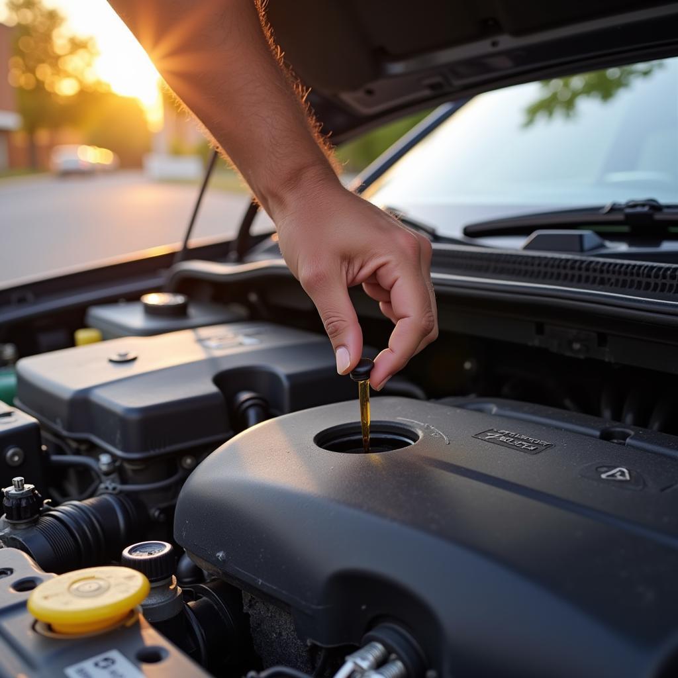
Between the yellow oil filler cap at pixel (87,598) and the black plastic cap at pixel (150,559), how far is it?
About 9.5 centimeters.

Of the black plastic engine cover at pixel (175,385) and the yellow oil filler cap at pixel (87,598), which has the smaller depth?
The yellow oil filler cap.

Teleop here, how wide is the black plastic cap at pixel (150,559) so I can set the jaws?
About 3.3 centimeters.

